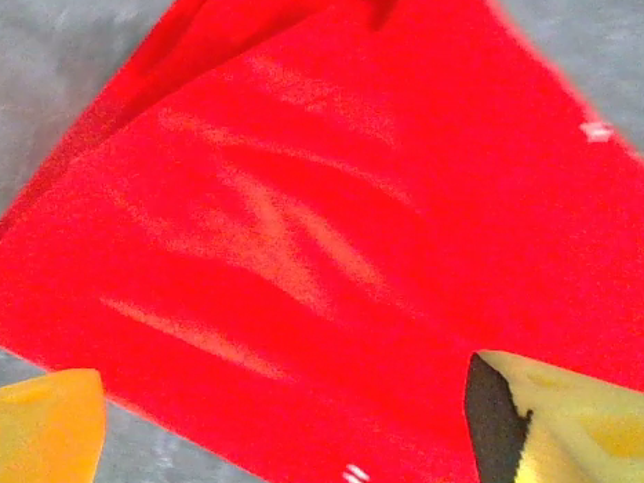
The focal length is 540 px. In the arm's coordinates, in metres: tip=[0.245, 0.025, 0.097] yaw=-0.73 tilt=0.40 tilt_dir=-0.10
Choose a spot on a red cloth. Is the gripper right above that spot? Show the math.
Red cloth: at (333, 188)
Spot straight below the gripper: (204, 243)
Error right in the image ≈ 0.037 m
Error up in the image ≈ 0.016 m
Image right, in the arm's axes = (cos(yaw), sin(yaw)) = (cos(-0.73), sin(-0.73)) = (0.745, -0.667)
Image up, in the arm's axes = (-sin(yaw), cos(yaw)) = (0.667, 0.745)
Move = error right × image right + error up × image up = 0.037 × (0.745, -0.667) + 0.016 × (0.667, 0.745) = (0.038, -0.013) m
Goal = tip + move = (0.245, 0.025) + (0.038, -0.013) = (0.283, 0.012) m
Distance to move = √(0.038² + (-0.013)²) = 0.040 m
Lined up (within 0.02 m)? 0.040 ≥ 0.02, so no
